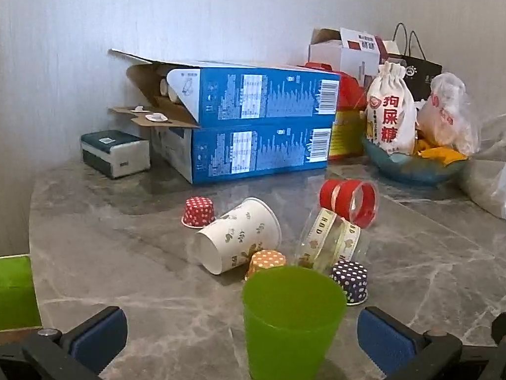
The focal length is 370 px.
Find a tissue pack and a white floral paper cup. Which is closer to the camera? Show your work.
Tissue pack: at (115, 152), depth ~ 63.1 cm
White floral paper cup: at (238, 240), depth ~ 39.0 cm
Depths: 39.0 < 63.1
Closer: white floral paper cup
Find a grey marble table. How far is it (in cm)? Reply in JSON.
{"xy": [123, 270], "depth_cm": 40.5}
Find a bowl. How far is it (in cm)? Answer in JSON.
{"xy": [414, 166], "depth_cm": 64.7}
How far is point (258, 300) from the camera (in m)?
0.266
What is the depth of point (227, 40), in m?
0.804
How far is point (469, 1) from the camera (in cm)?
79.5
